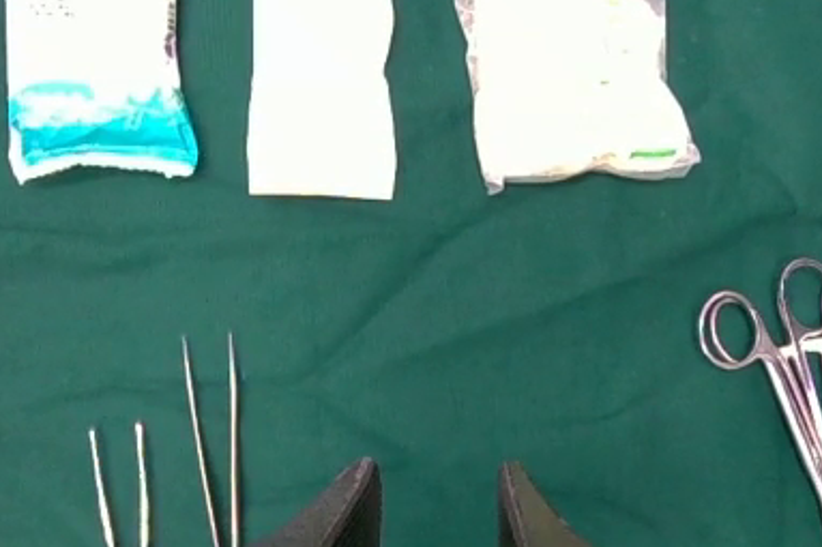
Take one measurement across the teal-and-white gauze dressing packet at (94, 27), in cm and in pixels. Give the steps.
Real size ≈ 5.4 cm
Edges: (8, 30), (175, 25)
Size in pixels = √((175 − 8)² + (30 − 25)²) = 167 px
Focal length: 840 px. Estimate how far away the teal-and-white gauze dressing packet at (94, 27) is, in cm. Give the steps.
Distance = focal length × real size ÷ size in pixels = 840 × 5.4 ÷ 167 = 27.2 cm
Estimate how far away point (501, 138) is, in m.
0.31
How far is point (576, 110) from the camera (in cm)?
31.5
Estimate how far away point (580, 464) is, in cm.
32.9
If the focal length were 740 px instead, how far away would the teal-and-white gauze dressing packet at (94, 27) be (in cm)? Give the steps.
Distance = focal length × real size ÷ size in pixels = 740 × 5.4 ÷ 167 = 23.9 cm
